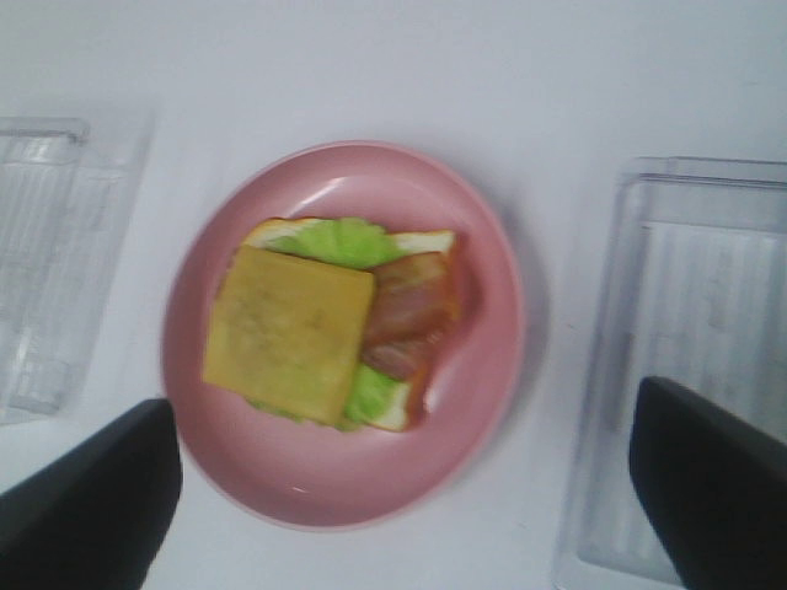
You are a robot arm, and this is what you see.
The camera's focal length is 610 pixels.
Aligning the claw with the plate near (310, 476) in the gripper frame takes 4.1 centimetres to the left and 14.6 centimetres down.
Projected onto the approach axis, the distance from the fingertips to the plate near (310, 476) comes to 16.7 centimetres.
